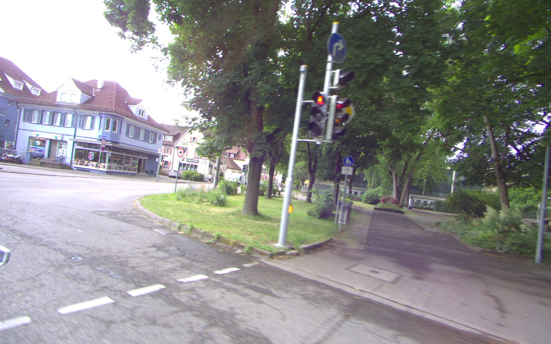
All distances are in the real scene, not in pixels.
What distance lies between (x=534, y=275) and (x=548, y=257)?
324 centimetres

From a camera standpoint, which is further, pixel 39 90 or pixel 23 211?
pixel 39 90

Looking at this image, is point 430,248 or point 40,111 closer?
point 430,248

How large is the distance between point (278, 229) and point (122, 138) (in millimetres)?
33705

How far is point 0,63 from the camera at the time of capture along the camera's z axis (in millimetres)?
41462

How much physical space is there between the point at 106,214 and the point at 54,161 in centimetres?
3412

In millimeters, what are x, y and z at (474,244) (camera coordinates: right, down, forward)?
(7702, 2444, 11043)

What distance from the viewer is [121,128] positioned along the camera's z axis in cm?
3528

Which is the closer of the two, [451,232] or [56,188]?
[56,188]

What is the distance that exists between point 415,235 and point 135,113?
3723cm

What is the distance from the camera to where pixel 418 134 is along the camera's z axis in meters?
7.97

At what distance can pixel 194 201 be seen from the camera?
15.1m

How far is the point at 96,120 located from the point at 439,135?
3741 cm

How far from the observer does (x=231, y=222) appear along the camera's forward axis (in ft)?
30.0

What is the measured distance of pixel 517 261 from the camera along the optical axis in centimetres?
935

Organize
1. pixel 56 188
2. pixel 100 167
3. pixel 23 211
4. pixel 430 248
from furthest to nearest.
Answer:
pixel 100 167 > pixel 56 188 > pixel 430 248 > pixel 23 211

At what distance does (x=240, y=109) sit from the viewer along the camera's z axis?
10.2 meters

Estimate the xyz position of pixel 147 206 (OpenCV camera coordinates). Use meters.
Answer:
(-4.84, 0.96, 10.61)

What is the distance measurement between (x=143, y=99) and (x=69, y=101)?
8357 millimetres

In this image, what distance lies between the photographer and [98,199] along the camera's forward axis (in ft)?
39.2

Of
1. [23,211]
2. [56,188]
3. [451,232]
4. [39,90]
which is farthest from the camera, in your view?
[39,90]

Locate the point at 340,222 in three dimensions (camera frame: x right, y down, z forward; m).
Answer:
(3.15, 2.06, 14.01)

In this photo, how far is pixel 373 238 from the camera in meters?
10.9
